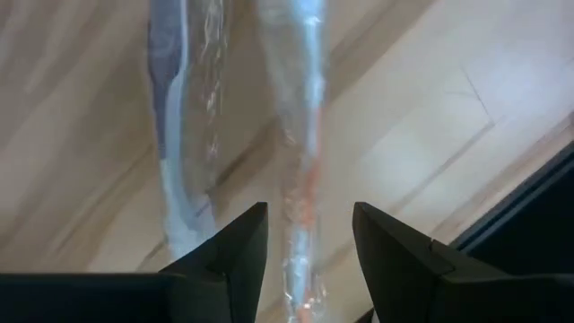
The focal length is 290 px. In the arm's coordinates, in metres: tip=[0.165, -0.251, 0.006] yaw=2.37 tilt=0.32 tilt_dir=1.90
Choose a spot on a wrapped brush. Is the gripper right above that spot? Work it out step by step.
Wrapped brush: pixel (296, 153)
Going straight down, the gripper lands at: (300, 188)
Error right in the picture ≈ -0.001 m
Error up in the picture ≈ 0.017 m
Picture right, in the arm's axes = (cos(yaw), sin(yaw)) = (cos(2.37), sin(2.37)) = (-0.717, 0.697)
Picture up, in the arm's axes = (-sin(yaw), cos(yaw)) = (-0.697, -0.717)
Move = error right · picture right + error up · picture up = -0.001 · (-0.717, 0.697) + 0.017 · (-0.697, -0.717) = (-0.011, -0.013) m
New position = tip + move = (0.165, -0.251) + (-0.011, -0.013) = (0.154, -0.264) m
Distance to move = √((-0.011)² + (-0.013)²) = 0.017 m
Lined up (within 0.02 m)? 0.017 < 0.02, so yes
